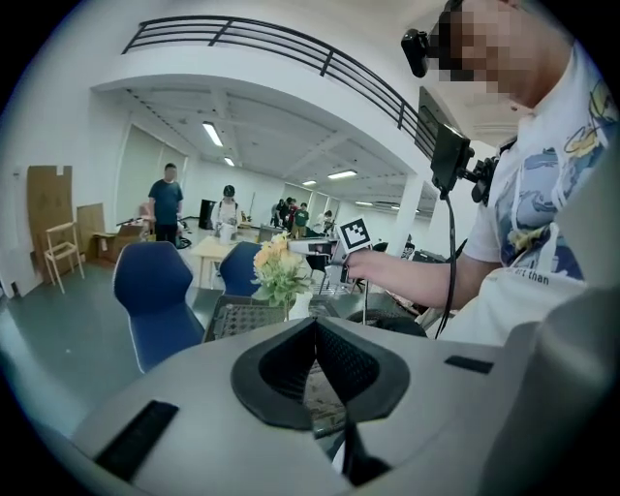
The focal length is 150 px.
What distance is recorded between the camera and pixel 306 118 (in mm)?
1920

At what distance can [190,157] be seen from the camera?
400.6cm

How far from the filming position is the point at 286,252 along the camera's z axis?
338 mm

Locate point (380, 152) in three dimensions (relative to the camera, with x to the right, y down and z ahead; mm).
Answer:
(1101, -1525, 2008)

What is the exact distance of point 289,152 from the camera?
3594 millimetres

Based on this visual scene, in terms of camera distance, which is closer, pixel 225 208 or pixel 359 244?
pixel 359 244

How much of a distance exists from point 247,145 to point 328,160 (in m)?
2.368

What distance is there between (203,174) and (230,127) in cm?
338.4

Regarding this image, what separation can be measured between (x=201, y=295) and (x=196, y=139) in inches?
189.26

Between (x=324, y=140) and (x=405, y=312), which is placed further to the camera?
(x=324, y=140)

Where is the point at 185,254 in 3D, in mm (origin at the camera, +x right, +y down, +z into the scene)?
(-2727, 167, 2578)

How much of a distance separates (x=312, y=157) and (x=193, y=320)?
374.6 cm

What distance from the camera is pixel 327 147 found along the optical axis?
2494 mm

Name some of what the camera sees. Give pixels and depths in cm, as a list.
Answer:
- small white vase [298, 307]: 52.5 cm

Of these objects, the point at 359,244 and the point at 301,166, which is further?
the point at 301,166

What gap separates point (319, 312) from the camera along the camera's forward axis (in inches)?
30.33

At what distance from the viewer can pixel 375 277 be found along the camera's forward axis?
317 millimetres

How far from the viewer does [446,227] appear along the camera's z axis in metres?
2.387
